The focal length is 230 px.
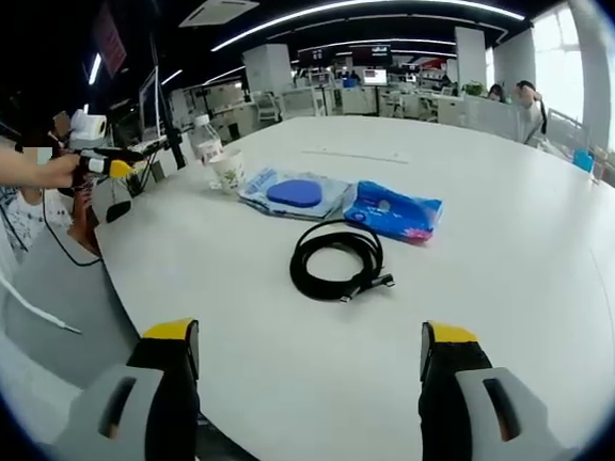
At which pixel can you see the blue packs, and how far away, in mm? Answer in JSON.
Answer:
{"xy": [395, 212], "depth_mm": 310}

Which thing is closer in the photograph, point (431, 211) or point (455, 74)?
point (431, 211)

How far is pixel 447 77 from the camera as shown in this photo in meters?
3.469

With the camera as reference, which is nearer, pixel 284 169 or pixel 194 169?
pixel 284 169

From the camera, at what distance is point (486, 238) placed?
0.247 meters

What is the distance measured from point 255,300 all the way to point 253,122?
14.383 ft

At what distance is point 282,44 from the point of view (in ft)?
13.426

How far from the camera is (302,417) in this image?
13.1cm

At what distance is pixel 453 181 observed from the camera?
1.261 feet

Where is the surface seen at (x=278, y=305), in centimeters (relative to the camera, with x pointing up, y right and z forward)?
(-7.9, -3.1, 22.6)

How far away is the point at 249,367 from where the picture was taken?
172 millimetres

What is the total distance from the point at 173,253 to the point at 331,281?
0.866ft

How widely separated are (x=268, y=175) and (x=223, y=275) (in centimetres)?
26.3

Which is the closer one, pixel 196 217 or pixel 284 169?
pixel 196 217

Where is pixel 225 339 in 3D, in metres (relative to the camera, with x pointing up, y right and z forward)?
(-0.111, -0.082, 0.196)

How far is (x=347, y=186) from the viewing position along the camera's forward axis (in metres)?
0.381

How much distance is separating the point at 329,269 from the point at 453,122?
304.3cm

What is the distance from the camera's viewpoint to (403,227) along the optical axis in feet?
0.934

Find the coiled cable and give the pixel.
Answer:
[337,263]
